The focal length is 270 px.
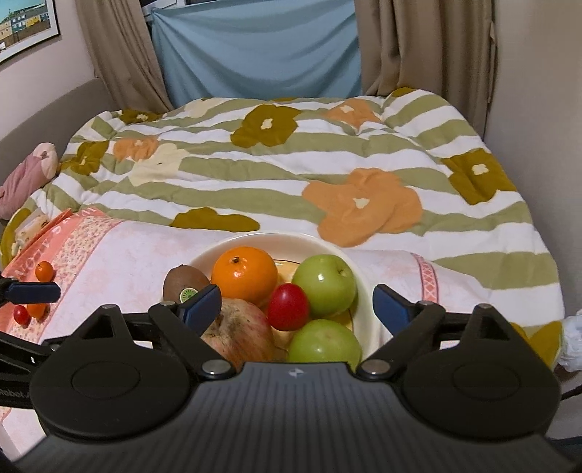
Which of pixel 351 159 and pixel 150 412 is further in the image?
pixel 351 159

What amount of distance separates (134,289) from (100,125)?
1253mm

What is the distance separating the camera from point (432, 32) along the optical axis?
30.50 inches

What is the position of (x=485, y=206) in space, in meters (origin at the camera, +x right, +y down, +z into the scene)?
(0.448, -0.042, 0.524)

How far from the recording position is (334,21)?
103.5cm

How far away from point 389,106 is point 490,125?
54.0 cm

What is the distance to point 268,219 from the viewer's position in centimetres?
60.4

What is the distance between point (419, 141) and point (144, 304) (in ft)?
2.875

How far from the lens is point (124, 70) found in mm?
1170

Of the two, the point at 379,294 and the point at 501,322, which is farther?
the point at 379,294

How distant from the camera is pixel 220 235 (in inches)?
13.98

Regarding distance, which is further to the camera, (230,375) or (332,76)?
(332,76)

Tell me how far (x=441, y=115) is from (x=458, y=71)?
41.2 cm

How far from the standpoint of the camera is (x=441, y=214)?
21.41 inches

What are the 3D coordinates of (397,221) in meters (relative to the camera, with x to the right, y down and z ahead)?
(0.219, -0.004, 0.553)

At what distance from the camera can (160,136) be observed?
3.208ft

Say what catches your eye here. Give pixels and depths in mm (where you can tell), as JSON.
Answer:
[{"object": "kiwi", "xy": [183, 282], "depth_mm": 222}, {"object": "small red tomato", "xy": [21, 314]}, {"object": "pink soft toy", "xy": [25, 175]}, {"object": "cream plate", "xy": [254, 242]}, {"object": "brownish apple", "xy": [236, 333], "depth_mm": 164}]

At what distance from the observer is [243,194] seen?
679mm
